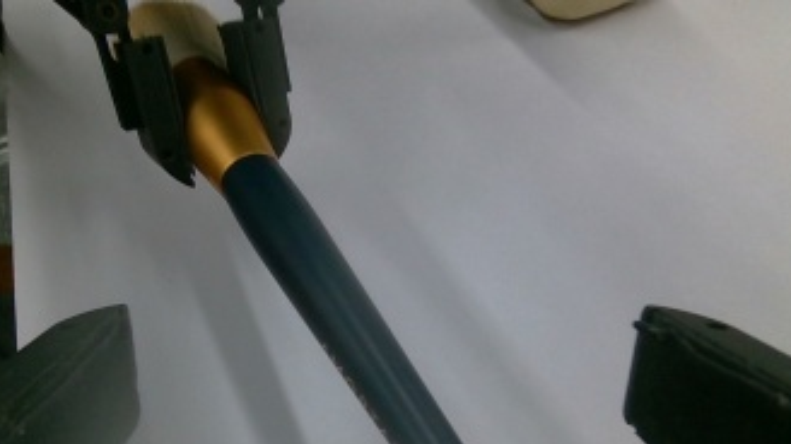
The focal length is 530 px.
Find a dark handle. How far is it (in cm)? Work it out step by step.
Location: (283, 228)
Edges: (338, 368), (390, 333)
Span in pixels = sqrt((390 - 338)**2 + (368 - 333)**2) = 63 px
True span ~ 1.4 cm
Depth = focal length * true span / span in pixels = 530 * 1.4 / 63 = 11.8 cm
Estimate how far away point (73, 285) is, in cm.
22.3
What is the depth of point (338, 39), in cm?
29.5
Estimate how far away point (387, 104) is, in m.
0.265
